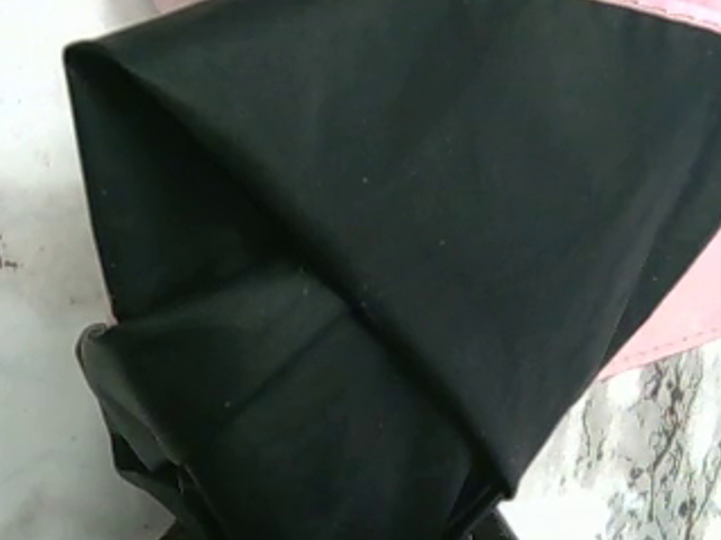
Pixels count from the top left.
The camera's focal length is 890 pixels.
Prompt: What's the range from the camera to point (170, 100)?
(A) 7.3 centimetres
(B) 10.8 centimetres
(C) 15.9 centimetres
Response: A

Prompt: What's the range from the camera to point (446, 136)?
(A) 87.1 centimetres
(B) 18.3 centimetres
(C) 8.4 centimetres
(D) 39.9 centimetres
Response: C

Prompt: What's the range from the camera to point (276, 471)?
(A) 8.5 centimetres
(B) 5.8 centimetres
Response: A

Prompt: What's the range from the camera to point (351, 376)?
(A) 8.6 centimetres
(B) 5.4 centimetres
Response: A

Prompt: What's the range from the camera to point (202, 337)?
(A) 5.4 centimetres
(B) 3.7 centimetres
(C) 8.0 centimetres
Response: C

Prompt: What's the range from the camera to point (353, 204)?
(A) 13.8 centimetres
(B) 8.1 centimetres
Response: B

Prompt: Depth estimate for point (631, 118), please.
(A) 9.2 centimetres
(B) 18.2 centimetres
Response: A

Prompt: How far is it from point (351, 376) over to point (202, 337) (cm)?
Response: 1.5 centimetres

